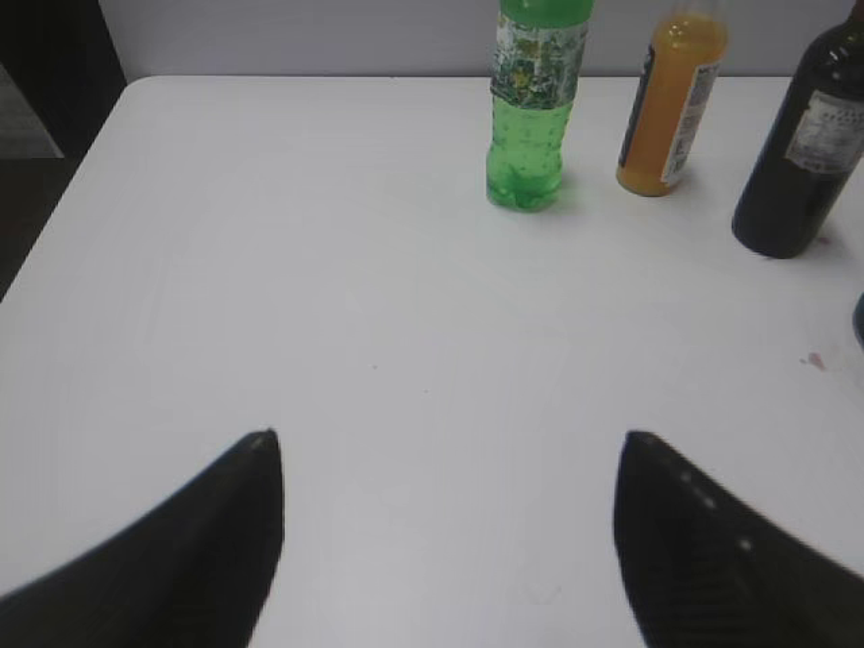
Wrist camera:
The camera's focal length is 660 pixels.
Give the two-axis move, ignoring depth, that centers the gripper on the wine bottle seen at (812, 154). (Unit: millimeters) Reply in plain English.
Answer: It needs 237 mm right and 13 mm up.
How far must the jaws travel forward to reach the level of the wine bottle seen at (812, 154) in millimeters? Reply in plain English.
Answer: Around 335 mm forward.
